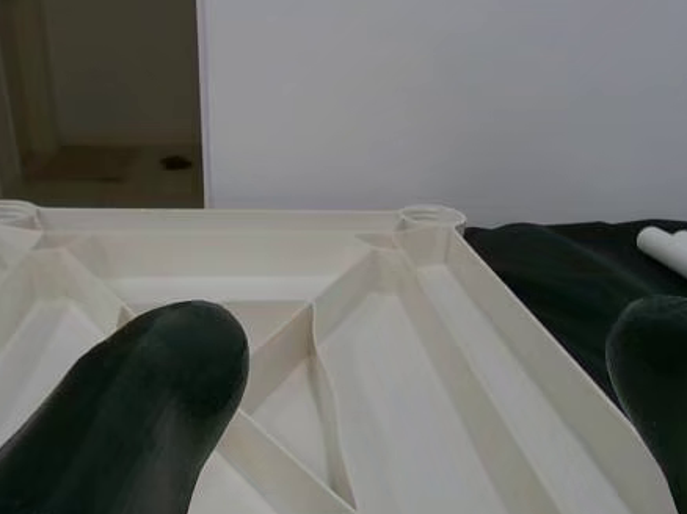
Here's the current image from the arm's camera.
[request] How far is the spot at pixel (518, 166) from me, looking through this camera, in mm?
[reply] 578 mm
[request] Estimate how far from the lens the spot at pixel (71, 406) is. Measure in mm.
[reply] 68 mm
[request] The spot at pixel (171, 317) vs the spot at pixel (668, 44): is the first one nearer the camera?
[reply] Yes
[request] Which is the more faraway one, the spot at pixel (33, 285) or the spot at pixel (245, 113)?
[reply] The spot at pixel (245, 113)
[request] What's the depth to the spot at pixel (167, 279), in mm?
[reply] 439 mm
